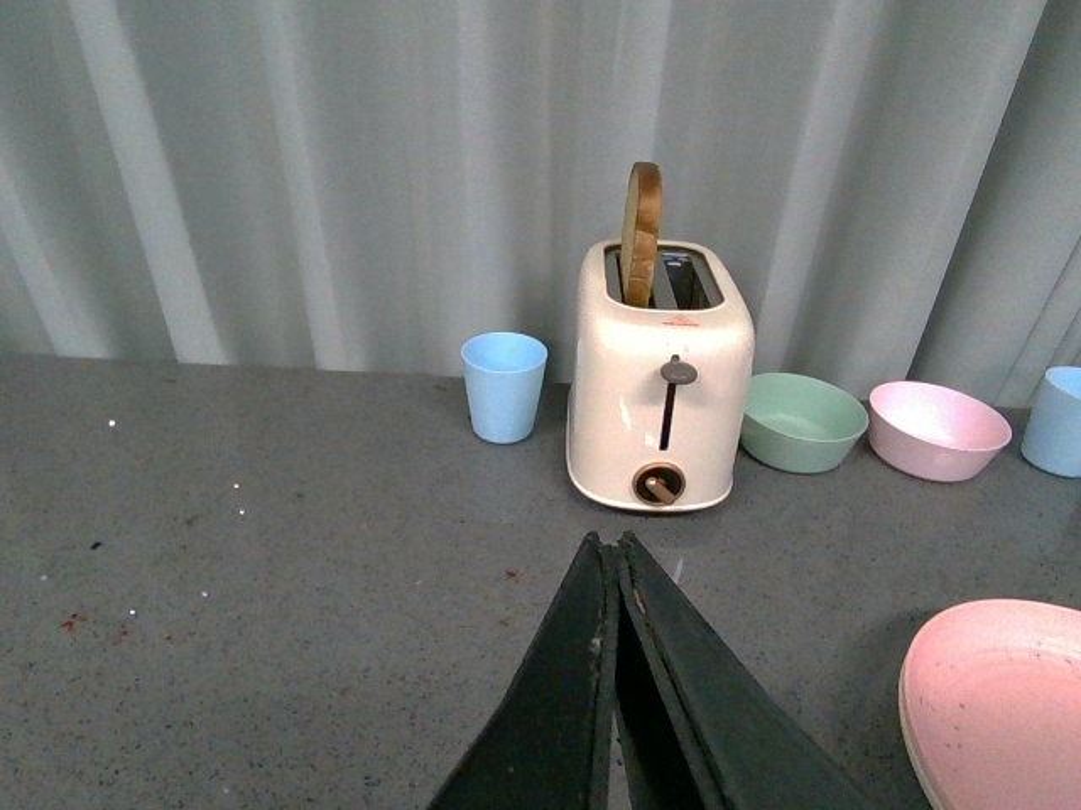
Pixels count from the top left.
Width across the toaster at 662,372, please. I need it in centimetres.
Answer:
12.8 centimetres
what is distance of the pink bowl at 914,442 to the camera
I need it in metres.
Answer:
0.602 metres
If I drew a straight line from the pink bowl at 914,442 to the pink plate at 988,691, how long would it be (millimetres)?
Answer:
251 millimetres
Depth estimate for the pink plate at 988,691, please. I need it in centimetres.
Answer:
40.6 centimetres
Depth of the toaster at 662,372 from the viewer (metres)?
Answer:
0.446 metres
